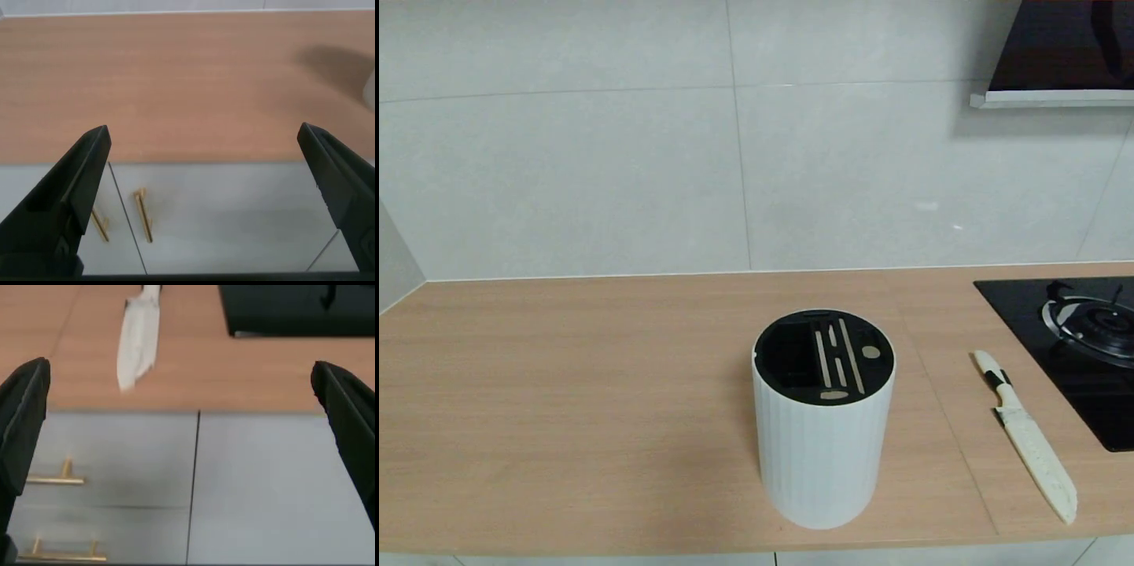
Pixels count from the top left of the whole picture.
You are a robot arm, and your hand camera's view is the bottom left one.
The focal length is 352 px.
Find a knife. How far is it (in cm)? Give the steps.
Pixel: (140, 326)
Edge pixels: (122, 322), (158, 327)
Apparent size = sqrt((158 - 122)^2 + (327 - 322)^2) = 36 px
Physical size: about 4.0 cm
Depth = focal length * physical size / apparent size = 352 * 4.0 / 36 = 39.1 cm
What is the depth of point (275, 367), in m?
0.356
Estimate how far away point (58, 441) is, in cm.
40.3
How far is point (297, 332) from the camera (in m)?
0.390
